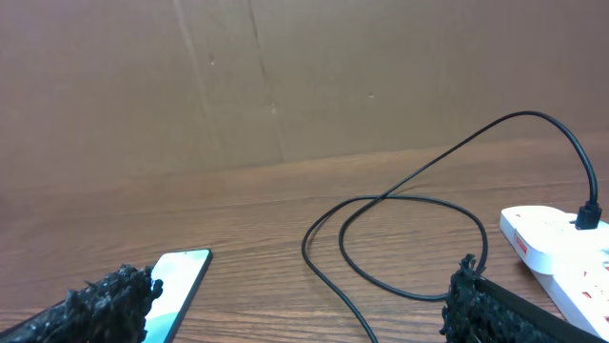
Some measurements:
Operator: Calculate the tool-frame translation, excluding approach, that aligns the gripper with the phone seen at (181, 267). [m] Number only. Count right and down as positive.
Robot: (-0.157, +0.207)
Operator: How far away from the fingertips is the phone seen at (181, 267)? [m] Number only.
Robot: 0.351
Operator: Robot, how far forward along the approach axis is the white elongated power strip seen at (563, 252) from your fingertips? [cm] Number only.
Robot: 13.4
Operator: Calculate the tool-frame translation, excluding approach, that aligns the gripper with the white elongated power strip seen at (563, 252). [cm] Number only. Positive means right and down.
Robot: (+21.9, +9.7)
